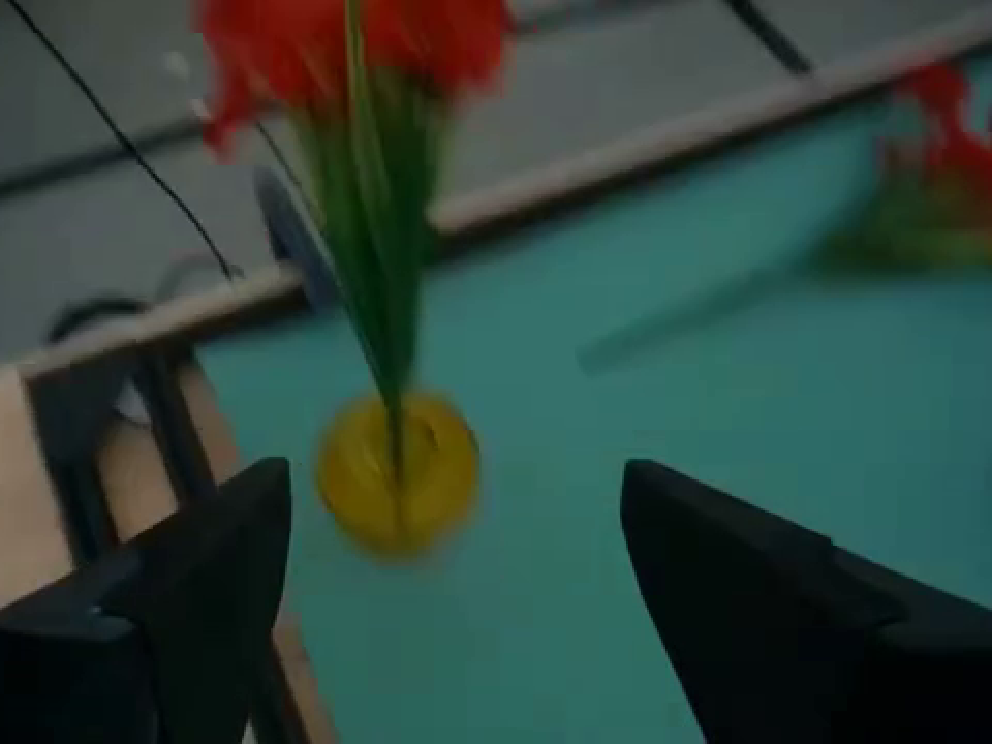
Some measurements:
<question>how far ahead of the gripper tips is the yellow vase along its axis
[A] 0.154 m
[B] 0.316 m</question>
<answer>[A]</answer>
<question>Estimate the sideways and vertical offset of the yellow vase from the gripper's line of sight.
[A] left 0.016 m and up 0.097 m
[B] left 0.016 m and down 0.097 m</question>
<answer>[B]</answer>
